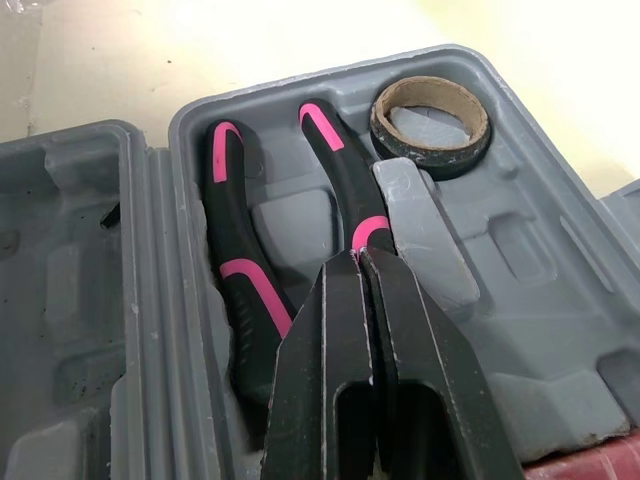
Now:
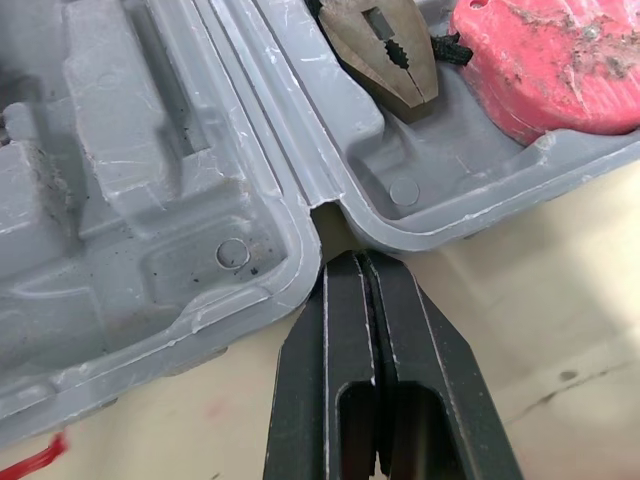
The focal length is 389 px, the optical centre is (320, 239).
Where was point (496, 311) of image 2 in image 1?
out of view
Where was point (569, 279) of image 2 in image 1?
out of view
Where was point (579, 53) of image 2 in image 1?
out of view
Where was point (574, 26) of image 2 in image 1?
out of view
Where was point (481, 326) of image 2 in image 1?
out of view
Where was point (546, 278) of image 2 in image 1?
out of view
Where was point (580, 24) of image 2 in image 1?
out of view
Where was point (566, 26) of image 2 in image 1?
out of view
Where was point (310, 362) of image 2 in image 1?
on the gripper
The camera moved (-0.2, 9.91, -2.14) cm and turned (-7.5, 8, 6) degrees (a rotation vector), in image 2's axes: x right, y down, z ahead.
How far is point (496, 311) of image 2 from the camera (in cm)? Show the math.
Same point in image 1: out of view, so can't triangulate
Depth by eye ≈ 10.3 cm
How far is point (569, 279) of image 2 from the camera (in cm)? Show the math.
Same point in image 1: out of view, so can't triangulate
Depth by eye ≈ 10.7 cm
